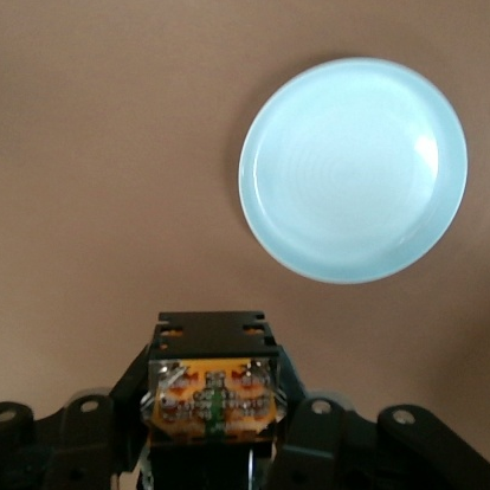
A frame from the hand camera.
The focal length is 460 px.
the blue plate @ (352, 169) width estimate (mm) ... 188
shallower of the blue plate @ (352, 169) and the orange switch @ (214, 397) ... orange switch
